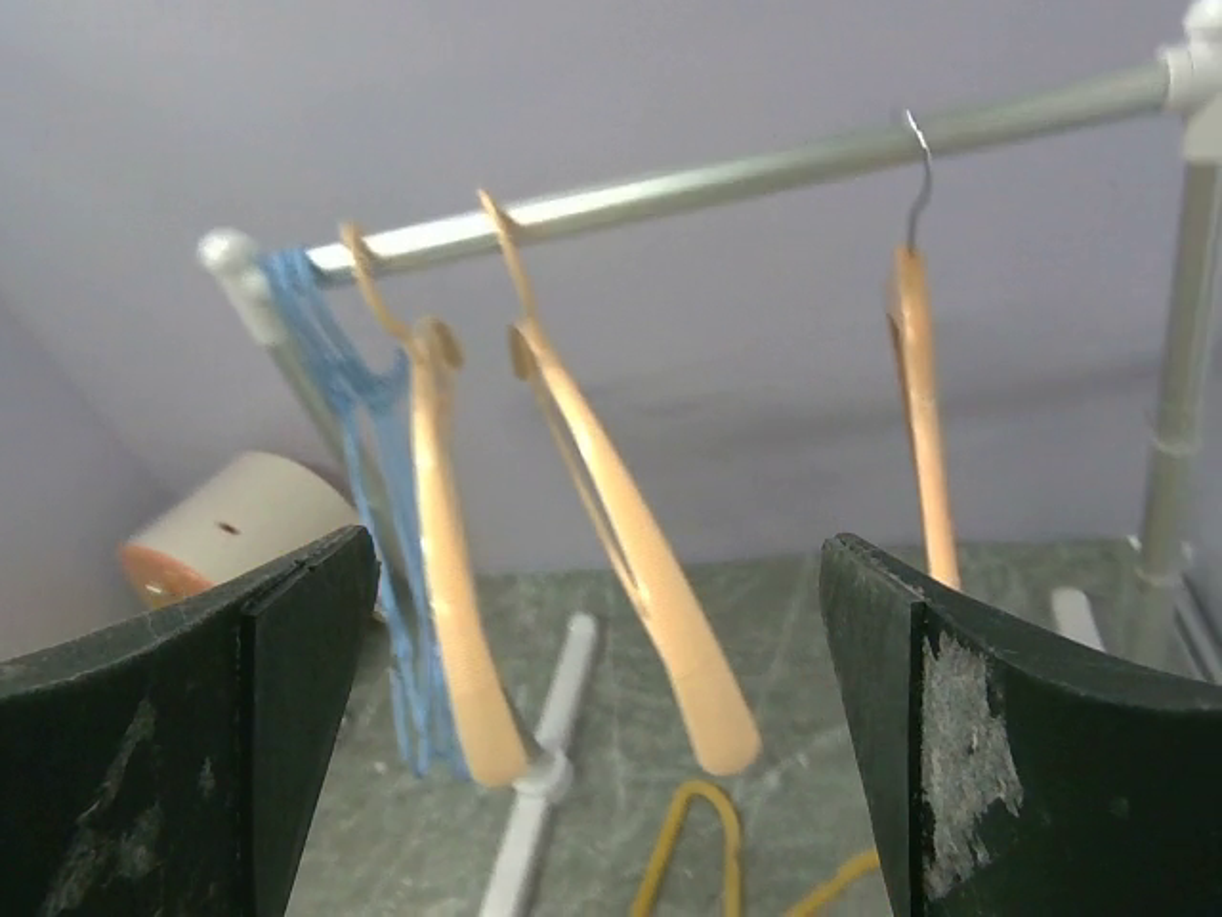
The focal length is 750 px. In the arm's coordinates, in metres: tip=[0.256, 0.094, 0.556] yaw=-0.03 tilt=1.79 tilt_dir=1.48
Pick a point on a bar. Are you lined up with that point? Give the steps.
Bar: at (1131, 94)
Spot straight below the gripper: below the image
Error right in the image ≈ 0.208 m
Error up in the image ≈ 0.215 m
Image right, in the arm's axes = (cos(yaw), sin(yaw)) = (cos(-0.03), sin(-0.03)) = (1.000, -0.030)
Image up, in the arm's axes = (-sin(yaw), cos(yaw)) = (0.030, 1.000)
Move = error right × image right + error up × image up = 0.208 × (1.000, -0.030) + 0.215 × (0.030, 1.000) = (0.214, 0.209) m
New position = tip + move = (0.256, 0.094) + (0.214, 0.209) = (0.470, 0.303) m
Distance to move = √(0.214² + 0.209²) = 0.299 m
Lined up (within 0.02 m)? 0.299 ≥ 0.02, so no
